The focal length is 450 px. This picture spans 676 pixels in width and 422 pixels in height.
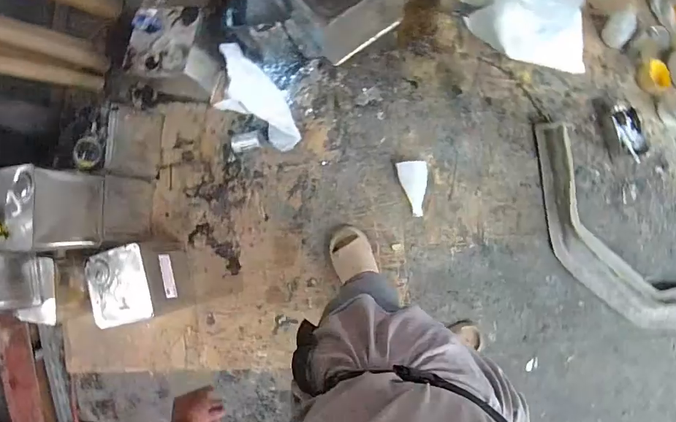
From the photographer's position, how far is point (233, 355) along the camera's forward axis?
147.7 cm

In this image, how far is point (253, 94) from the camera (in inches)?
56.16

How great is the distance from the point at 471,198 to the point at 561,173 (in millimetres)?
306

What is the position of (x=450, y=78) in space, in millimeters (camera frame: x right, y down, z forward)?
(369, -434, 1388)

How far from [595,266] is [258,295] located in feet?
3.692

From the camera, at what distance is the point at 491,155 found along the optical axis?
1354 mm

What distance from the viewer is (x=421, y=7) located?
1383mm

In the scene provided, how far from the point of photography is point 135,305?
3.979ft

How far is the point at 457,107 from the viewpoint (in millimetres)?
1377

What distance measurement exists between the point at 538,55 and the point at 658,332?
98.4 centimetres

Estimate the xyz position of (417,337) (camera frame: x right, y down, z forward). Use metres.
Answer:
(0.107, 0.163, 0.568)

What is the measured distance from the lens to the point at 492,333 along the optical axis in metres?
1.328

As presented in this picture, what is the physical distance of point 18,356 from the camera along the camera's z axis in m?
1.352

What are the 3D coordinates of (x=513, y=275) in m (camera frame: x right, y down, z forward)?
(0.560, 0.187, 1.337)

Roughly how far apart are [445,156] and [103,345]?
1431 millimetres

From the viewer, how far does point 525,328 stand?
51.47 inches
